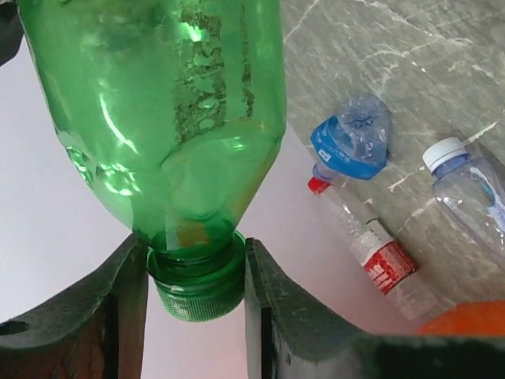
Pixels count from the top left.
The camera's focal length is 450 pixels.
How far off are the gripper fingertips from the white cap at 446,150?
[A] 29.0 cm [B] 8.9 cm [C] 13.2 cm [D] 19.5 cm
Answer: A
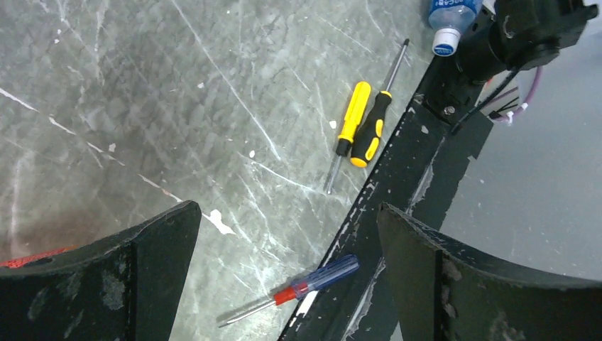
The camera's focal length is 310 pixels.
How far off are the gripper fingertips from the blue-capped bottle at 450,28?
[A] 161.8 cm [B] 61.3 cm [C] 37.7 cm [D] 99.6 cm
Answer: C
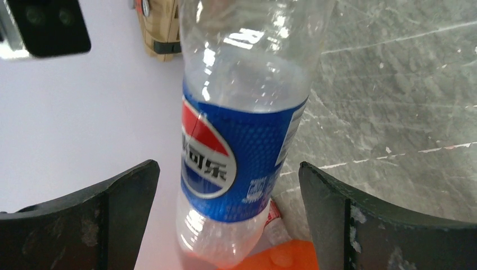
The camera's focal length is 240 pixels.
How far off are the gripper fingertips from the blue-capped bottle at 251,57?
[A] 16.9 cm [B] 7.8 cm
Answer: B
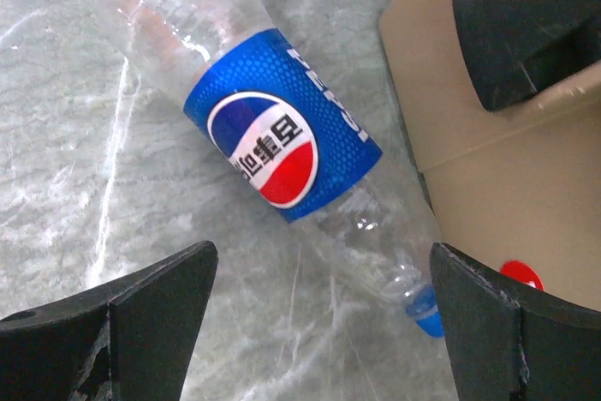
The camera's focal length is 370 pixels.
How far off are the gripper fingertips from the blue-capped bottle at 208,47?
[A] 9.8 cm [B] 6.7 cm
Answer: A
